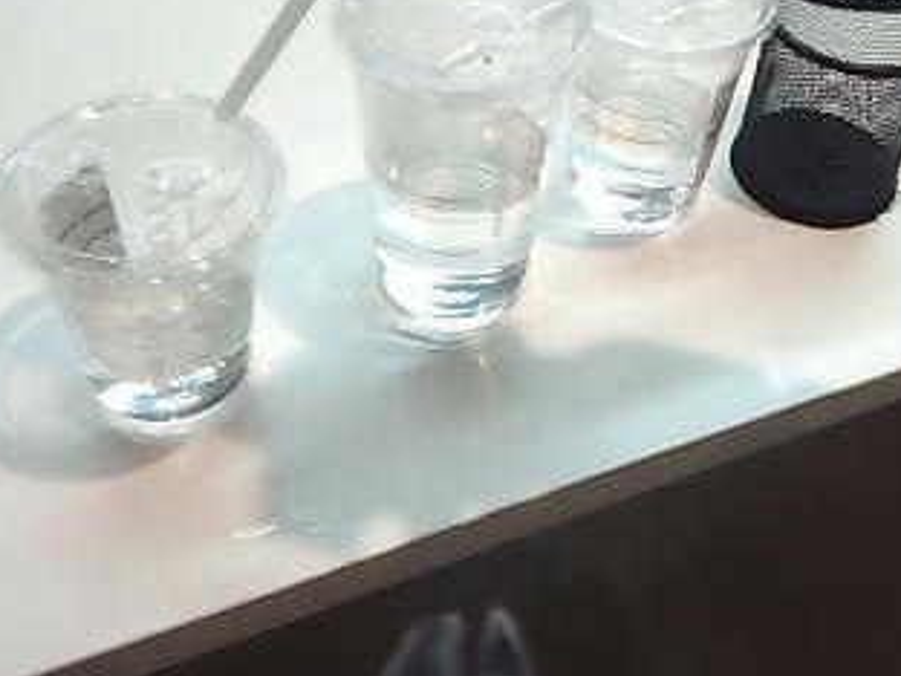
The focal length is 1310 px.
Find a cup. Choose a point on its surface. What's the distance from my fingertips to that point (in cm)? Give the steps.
Where the fingertips would meet: at (468, 673), depth: about 9.5 cm
Cup: at (140, 200), depth: about 46.2 cm
Ahead = object depth - fingertip depth = 46.2 - 9.5 = 36.7 cm
Right of the fingertips: about -15.1 cm
Down from the fingertips: about -1.9 cm
Total distance = sqrt(ahead^2 + right^2 + down^2) = sqrt(36.7^2 + (-15.1)^2 + (-1.9)^2) = 39.7 cm
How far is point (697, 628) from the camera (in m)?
1.245
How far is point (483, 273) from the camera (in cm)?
53.6
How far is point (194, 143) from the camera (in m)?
0.473
